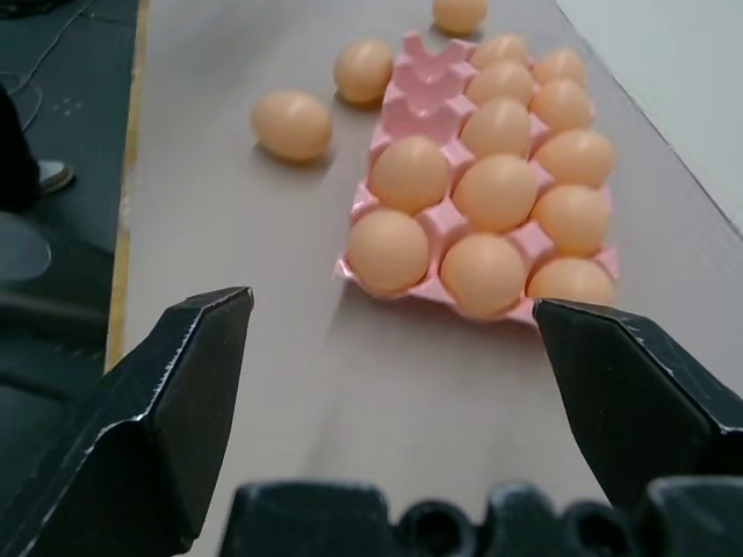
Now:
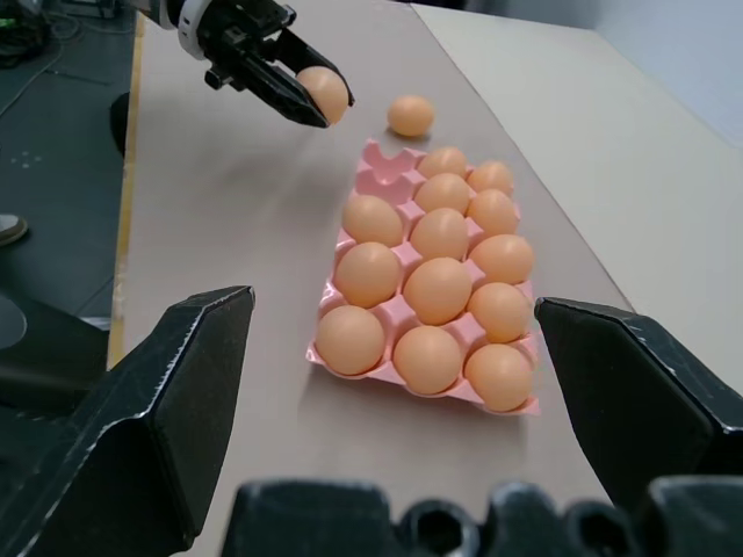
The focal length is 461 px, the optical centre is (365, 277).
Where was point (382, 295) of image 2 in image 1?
[427, 200]
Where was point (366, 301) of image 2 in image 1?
[407, 206]
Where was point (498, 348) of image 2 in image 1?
[571, 262]
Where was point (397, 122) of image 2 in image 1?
[444, 16]
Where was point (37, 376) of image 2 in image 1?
[67, 307]
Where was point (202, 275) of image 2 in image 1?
[219, 186]
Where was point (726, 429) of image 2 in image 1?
on the gripper
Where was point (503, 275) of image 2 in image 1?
[576, 178]
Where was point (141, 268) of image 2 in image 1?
[150, 179]
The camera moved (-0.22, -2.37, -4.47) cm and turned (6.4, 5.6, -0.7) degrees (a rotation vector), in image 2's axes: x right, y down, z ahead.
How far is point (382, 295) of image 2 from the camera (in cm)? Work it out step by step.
Same point in image 1: (427, 200)
Lens distortion: small
Corrected for the turn = (427, 200) rotated by (-6.4, -5.6, 0.7) degrees = (382, 253)
Parallax in y = 253 - 295 = -42 px
Pixels from centre = 253 - 277 = -24 px
Depth = (focal length × move down - pixels from centre × move ahead) / parallax = (461 × (-2.37) - (-24) × (-4.47)) / (-42) = (-1092.57 - 107.28) / (-42) = -1199.85 / (-42) = 28.6 cm
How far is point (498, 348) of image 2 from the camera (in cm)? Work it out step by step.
Same point in image 1: (571, 262)
Lens distortion: small
Corrected for the turn = (571, 262) rotated by (-6.4, -5.6, 0.7) degrees = (519, 315)
Parallax in y = 315 - 348 = -33 px
Pixels from centre = 315 - 277 = 38 px
Depth = (focal length × move down - pixels from centre × move ahead) / parallax = (461 × (-2.37) - 38 × (-4.47)) / (-33) = (-1092.57 - (-169.86)) / (-33) = -922.71 / (-33) = 28.0 cm
